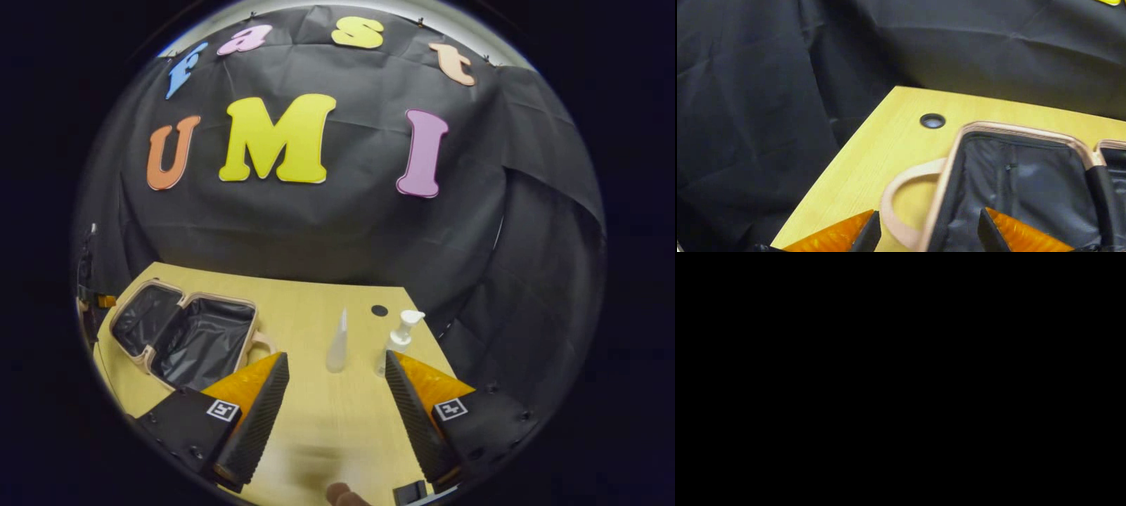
At what distance from the camera does the suitcase @ (1044, 202) appear? I need it in cm.
20 centimetres

Could you estimate how far the wooden table @ (869, 163) is from the camera? I need it in cm.
34 centimetres

What is the depth value of the surface at (959, 12)? I need it in cm.
41 centimetres

How much greater is the camera distance to the surface at (883, 27) than to the surface at (842, 189)? I need it in cm.
19 centimetres

